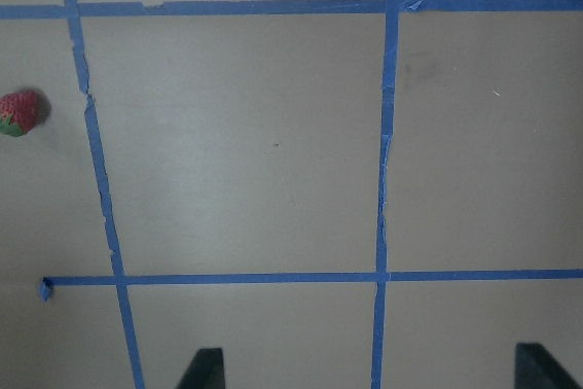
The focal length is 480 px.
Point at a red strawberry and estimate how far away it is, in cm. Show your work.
Location: (19, 106)
Opposite edges: (19, 93), (19, 135)
Size in the image = 135 - 93 = 42 px
True size: about 3.3 cm
Depth = focal length * true size / size in the image = 480 * 3.3 / 42 = 37.7 cm
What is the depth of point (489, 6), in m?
0.364
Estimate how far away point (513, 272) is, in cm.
44.9
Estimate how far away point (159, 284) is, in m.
0.448
